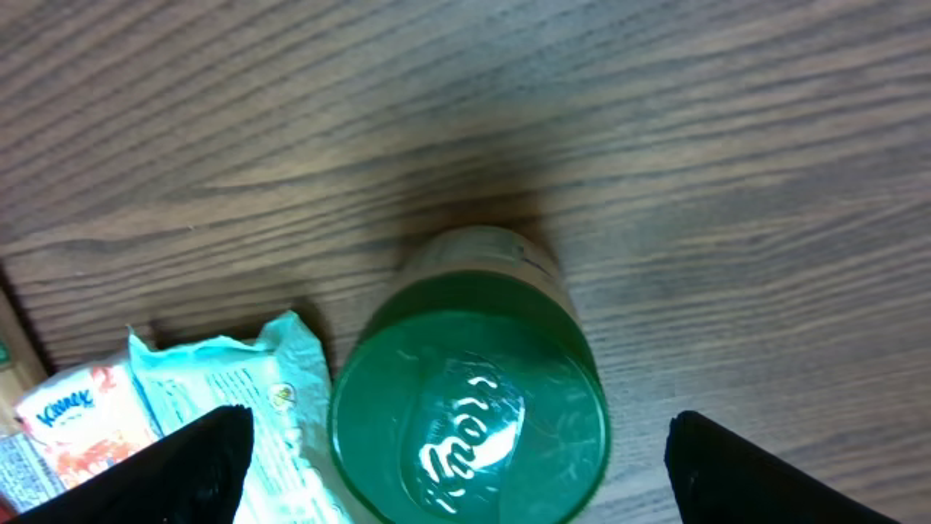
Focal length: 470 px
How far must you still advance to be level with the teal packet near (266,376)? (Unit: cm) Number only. 6.8
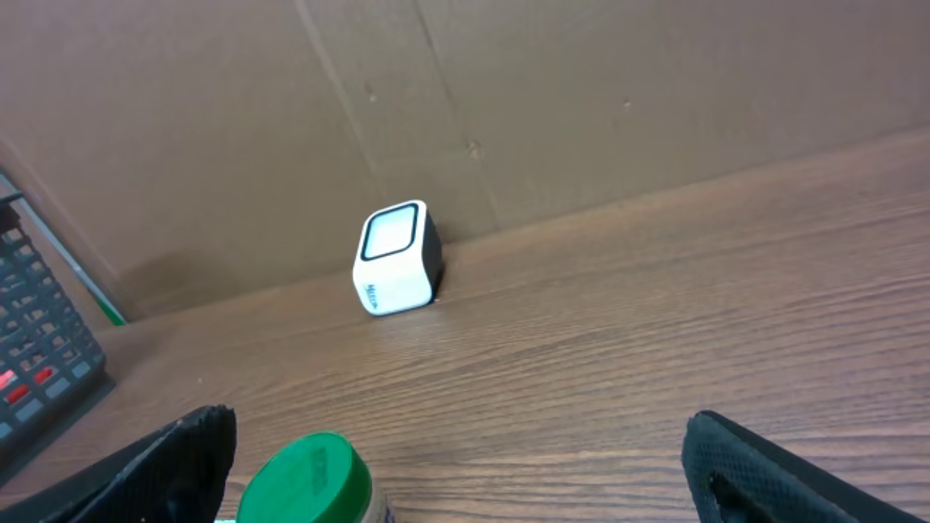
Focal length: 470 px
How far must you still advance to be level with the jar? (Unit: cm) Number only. 9.6
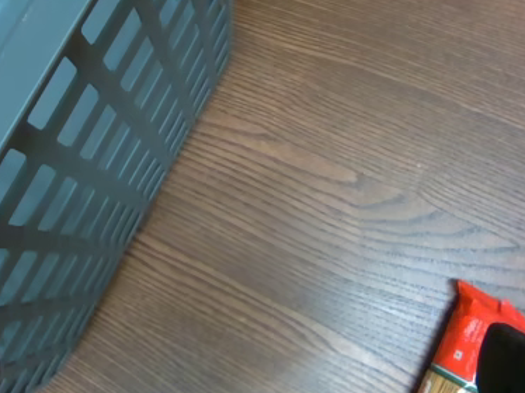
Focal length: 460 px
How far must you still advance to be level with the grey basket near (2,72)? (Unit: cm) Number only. 6.8
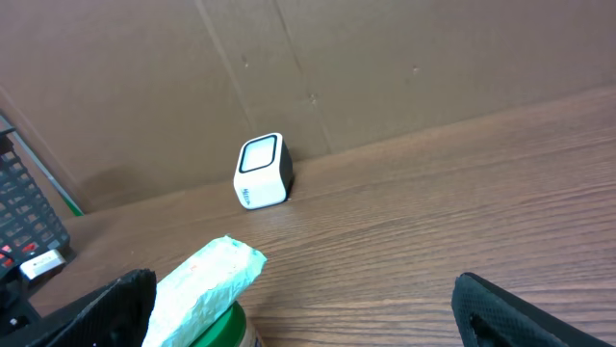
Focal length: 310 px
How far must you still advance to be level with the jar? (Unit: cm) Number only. 9.0
